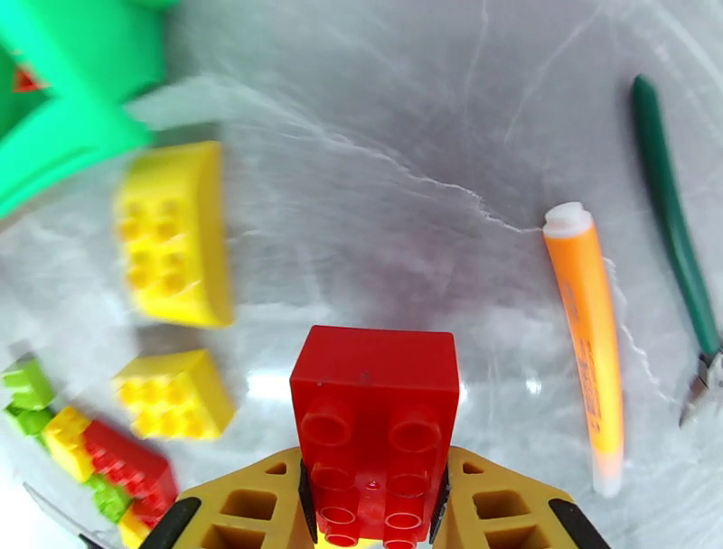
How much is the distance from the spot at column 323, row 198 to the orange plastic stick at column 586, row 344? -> around 3.7 inches
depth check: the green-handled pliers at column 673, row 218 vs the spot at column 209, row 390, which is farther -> the spot at column 209, row 390
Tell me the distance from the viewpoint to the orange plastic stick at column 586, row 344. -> around 4.1 inches
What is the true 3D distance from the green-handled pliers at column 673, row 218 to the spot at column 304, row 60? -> around 4.8 inches
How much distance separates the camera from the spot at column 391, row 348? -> around 3.0 inches
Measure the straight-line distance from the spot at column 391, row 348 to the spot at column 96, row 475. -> around 10.4 inches
